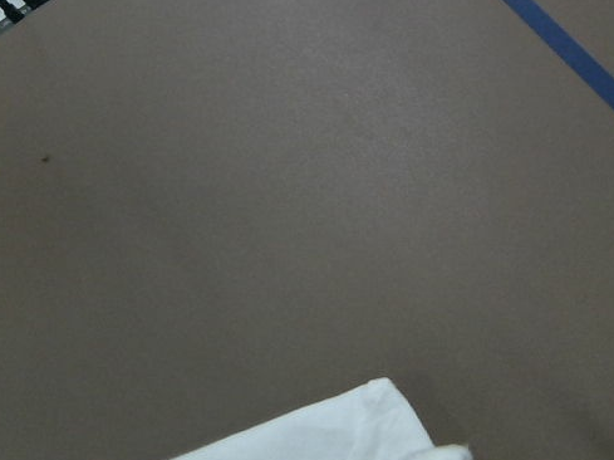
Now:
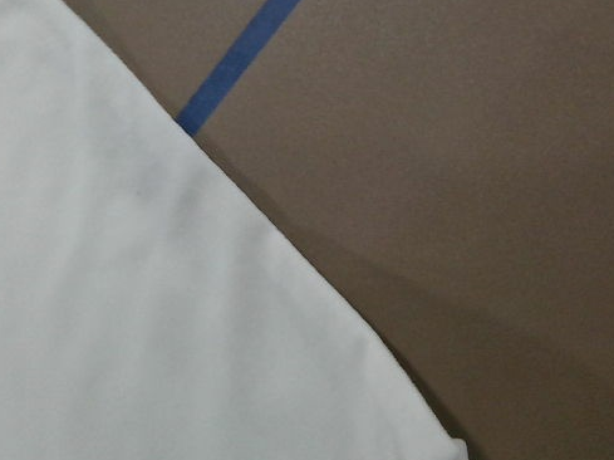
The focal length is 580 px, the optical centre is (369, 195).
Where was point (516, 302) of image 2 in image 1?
out of view
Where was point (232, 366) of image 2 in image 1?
out of view
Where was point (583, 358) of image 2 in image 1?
out of view
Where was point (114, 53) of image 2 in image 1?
out of view
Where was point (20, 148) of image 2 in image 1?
out of view
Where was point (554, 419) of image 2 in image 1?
out of view
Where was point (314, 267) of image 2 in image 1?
out of view
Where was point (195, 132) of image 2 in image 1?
out of view
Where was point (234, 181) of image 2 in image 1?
out of view
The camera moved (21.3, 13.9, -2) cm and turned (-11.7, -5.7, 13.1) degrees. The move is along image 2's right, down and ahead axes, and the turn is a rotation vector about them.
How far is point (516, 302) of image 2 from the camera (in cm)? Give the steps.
Match in image 1: out of view, so can't triangulate
Depth: about 16.7 cm
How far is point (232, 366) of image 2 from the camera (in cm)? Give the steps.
Match in image 1: out of view, so can't triangulate
Depth: about 18.5 cm
